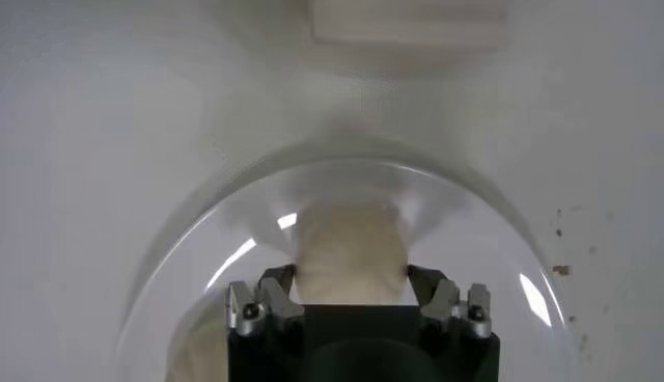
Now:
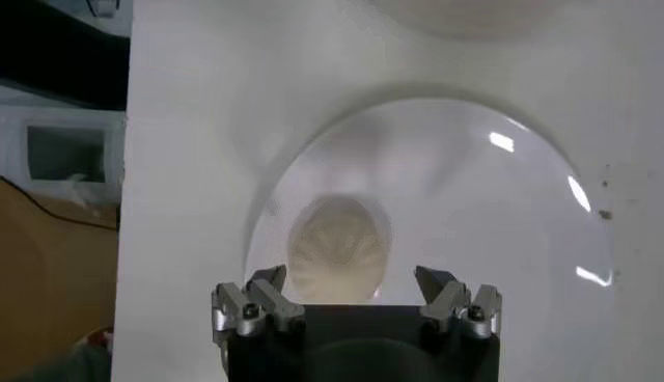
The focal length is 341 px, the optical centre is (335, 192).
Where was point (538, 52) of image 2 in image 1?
[463, 89]
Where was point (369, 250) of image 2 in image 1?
hidden
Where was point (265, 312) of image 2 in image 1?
on the gripper
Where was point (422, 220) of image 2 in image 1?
hidden
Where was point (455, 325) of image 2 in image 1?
on the gripper
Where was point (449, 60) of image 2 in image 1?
[359, 110]
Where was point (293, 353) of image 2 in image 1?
on the gripper
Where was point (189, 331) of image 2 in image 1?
out of view
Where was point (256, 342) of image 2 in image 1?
on the gripper
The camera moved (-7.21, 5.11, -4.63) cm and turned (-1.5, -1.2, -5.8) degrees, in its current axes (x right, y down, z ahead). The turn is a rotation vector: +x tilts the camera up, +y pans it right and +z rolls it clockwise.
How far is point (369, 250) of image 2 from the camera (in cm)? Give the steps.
Same point in image 1: hidden, so can't triangulate
Depth: about 29.2 cm
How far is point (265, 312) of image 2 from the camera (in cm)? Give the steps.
Same point in image 1: it moves with the camera, so can't triangulate
Depth: about 15.3 cm
